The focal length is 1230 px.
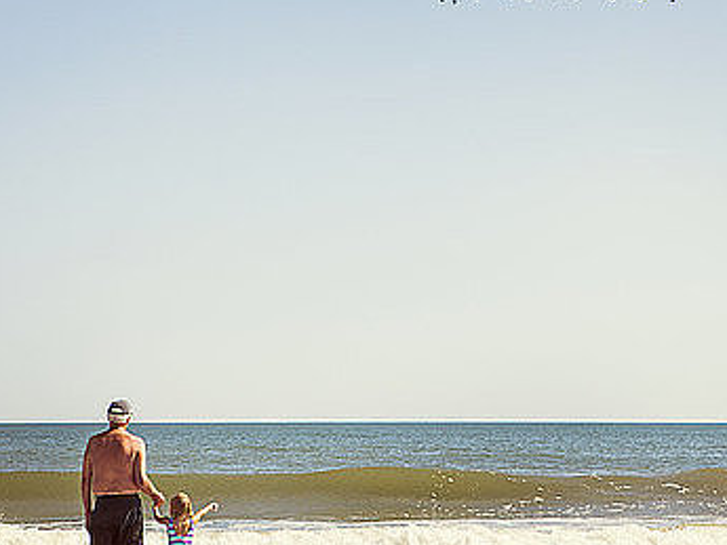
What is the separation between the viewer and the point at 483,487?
28.9 m

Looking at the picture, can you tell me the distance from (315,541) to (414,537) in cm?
140

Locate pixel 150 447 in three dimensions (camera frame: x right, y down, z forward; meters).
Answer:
(-13.54, 11.15, 79.54)

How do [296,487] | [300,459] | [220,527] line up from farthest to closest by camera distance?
[300,459], [296,487], [220,527]

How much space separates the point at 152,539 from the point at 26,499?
32.4 ft

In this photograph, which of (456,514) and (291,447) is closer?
(456,514)

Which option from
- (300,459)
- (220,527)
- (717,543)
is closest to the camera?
(717,543)

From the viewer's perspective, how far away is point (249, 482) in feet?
92.6

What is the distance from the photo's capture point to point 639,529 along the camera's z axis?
18.4 meters

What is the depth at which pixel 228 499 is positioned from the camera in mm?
26571

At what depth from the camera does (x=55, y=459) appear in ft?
190

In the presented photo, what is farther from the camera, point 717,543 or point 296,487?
point 296,487

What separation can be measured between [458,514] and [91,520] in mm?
11806

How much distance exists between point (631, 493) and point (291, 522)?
32.3 feet

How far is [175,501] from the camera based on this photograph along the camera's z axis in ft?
43.2

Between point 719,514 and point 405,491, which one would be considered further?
point 405,491

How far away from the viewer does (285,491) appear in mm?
27329

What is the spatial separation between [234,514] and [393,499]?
3936 mm

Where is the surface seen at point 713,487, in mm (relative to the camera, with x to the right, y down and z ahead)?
(8419, 5180, 29409)

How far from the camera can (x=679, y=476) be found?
3141 centimetres

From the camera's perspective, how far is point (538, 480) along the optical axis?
29713 millimetres

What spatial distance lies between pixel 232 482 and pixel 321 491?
2256 millimetres

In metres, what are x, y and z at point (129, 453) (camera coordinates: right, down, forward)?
(-2.42, 1.88, 12.97)
